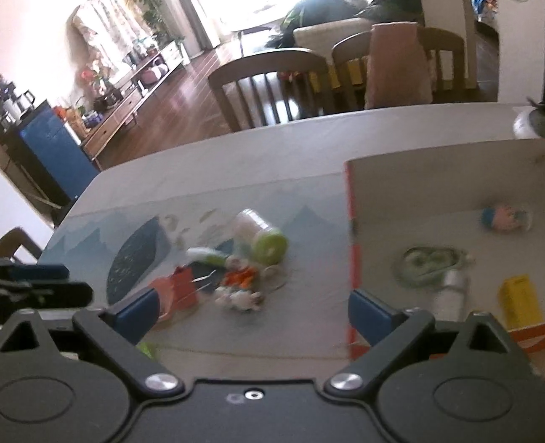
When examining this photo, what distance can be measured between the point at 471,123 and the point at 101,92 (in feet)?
10.76

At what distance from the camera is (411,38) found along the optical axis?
2.497 ft

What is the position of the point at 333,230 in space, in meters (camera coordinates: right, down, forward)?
(0.079, 0.011, 0.403)

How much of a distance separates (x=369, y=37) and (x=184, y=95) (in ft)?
9.89

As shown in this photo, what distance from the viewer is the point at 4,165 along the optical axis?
1.76 m

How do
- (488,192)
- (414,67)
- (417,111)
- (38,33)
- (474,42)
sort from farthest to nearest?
(38,33), (474,42), (414,67), (417,111), (488,192)

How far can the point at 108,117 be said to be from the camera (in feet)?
8.41

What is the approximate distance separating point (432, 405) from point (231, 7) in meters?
4.95

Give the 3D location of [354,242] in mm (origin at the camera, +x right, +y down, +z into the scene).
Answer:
(71, 18, 267)

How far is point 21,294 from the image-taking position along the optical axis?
0.12 m

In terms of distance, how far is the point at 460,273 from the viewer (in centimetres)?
26.7

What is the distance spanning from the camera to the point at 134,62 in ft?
10.47

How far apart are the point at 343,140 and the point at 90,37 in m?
3.33

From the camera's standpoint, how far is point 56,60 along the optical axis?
7.342 ft

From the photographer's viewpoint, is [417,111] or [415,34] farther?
[415,34]

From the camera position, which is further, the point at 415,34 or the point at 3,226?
the point at 3,226

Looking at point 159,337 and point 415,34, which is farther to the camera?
point 415,34

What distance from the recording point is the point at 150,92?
126.14 inches

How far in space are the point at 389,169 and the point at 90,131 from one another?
9.204ft

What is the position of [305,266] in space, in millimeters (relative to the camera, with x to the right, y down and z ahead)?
(41, 55, 381)

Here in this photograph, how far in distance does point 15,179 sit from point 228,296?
2483mm

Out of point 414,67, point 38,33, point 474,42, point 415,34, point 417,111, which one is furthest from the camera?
point 38,33

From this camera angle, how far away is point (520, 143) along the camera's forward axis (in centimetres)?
26.3
